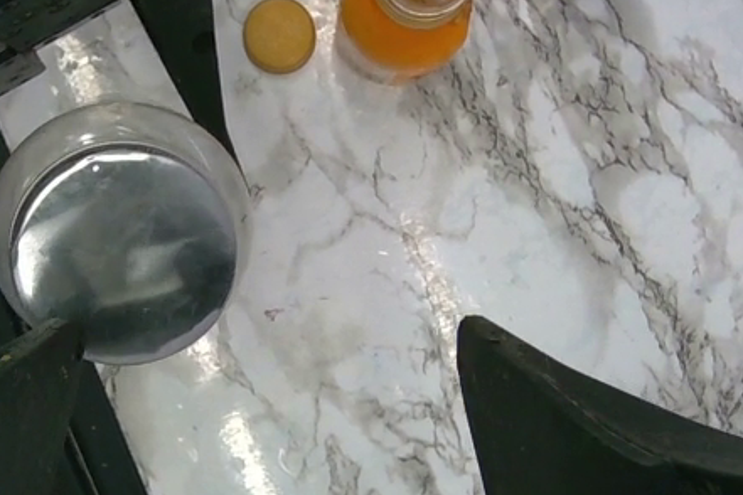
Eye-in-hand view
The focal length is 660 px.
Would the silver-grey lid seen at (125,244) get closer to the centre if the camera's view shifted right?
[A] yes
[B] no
B
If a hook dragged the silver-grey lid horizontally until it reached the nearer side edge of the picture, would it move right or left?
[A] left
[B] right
A
